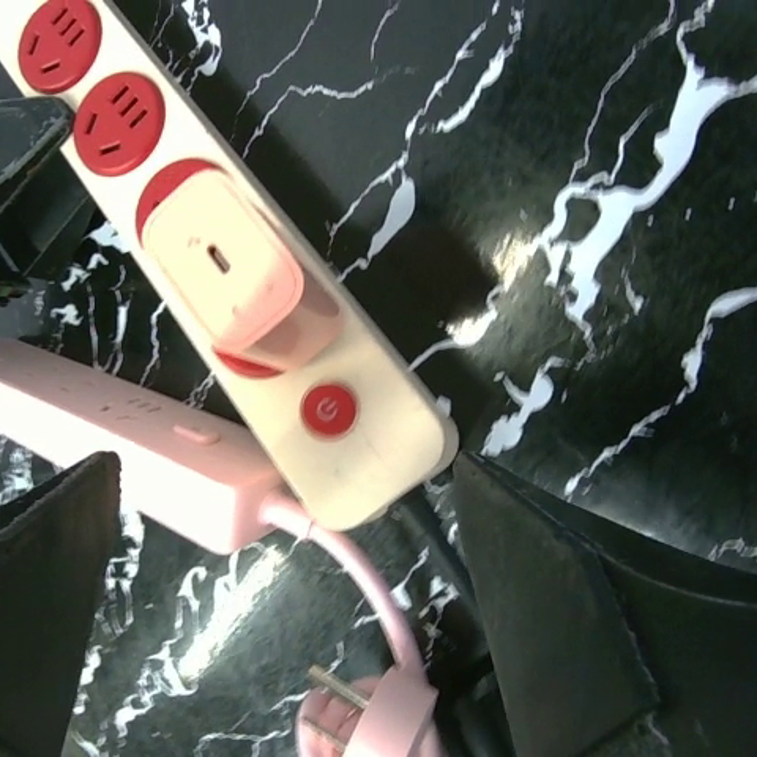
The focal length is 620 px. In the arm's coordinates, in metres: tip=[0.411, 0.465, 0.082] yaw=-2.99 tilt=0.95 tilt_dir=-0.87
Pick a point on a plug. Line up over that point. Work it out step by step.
Plug: pixel (371, 716)
Where the gripper would land: (357, 442)
Gap right in the picture ~ 0.012 m
Gap up in the picture ~ -0.075 m
Picture right, in the arm's axes = (cos(yaw), sin(yaw)) = (cos(-2.99), sin(-2.99)) = (-0.989, -0.151)
Picture up, in the arm's axes = (-sin(yaw), cos(yaw)) = (0.151, -0.989)
Move = gap right * picture right + gap up * picture up = 0.012 * (-0.989, -0.151) + (-0.075) * (0.151, -0.989) = (-0.023, 0.072) m
Target = tip + move = (0.411, 0.465) + (-0.023, 0.072) = (0.388, 0.537) m
Length of the move = sqrt((-0.023)**2 + 0.072**2) = 0.076 m
Lined up to begin with (within 0.02 m)? 0.076 >= 0.02, so no
